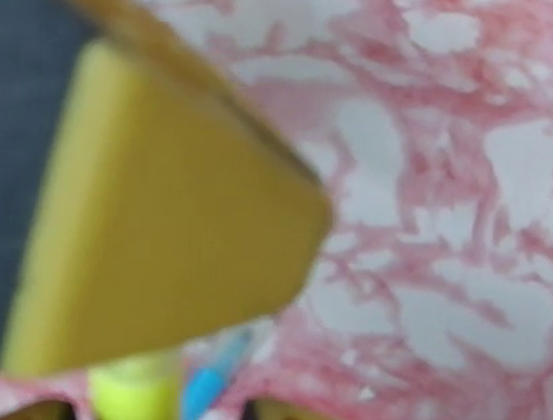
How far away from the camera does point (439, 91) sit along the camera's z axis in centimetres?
31.1

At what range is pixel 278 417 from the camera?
0.084m

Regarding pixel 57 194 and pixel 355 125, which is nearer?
pixel 57 194

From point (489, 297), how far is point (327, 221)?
218mm

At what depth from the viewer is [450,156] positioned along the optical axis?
0.292m

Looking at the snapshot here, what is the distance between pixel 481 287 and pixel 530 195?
5.8cm

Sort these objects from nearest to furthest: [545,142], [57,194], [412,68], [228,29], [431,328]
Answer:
[57,194] → [431,328] → [545,142] → [412,68] → [228,29]

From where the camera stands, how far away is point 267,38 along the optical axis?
1.125 ft

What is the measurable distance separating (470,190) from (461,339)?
78 millimetres

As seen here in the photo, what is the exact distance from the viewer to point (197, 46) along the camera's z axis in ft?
1.137

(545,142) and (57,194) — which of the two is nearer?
(57,194)

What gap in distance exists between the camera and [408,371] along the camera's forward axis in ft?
0.814

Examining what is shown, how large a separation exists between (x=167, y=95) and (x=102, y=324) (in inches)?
0.89

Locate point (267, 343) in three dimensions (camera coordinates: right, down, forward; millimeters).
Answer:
(-3, 63, 262)

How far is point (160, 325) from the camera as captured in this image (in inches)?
2.25

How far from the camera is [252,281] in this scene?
64mm

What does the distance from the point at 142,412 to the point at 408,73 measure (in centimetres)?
27.9

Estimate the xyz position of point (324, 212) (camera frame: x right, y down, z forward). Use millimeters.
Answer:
(6, 0, 68)

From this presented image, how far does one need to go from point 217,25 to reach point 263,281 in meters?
0.316

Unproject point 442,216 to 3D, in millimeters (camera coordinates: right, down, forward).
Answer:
(85, 4, 279)

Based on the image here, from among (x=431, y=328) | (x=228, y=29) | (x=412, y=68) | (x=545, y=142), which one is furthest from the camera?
(x=228, y=29)

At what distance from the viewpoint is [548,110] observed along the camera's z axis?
29.6 cm

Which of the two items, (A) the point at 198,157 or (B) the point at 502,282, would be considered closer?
(A) the point at 198,157
